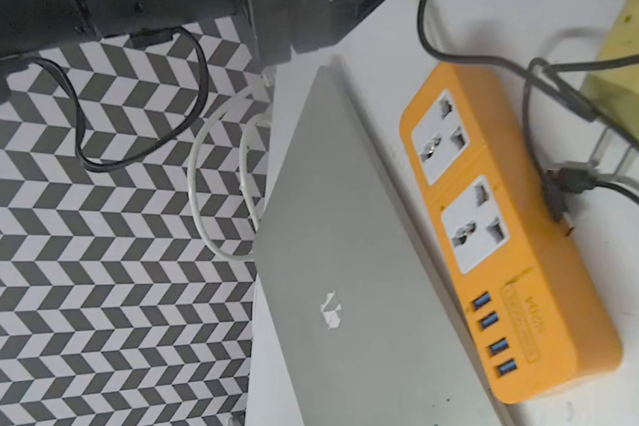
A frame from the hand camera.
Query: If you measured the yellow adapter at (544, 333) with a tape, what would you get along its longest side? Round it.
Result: 16 cm.
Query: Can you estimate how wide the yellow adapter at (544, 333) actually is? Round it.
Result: 5 cm.
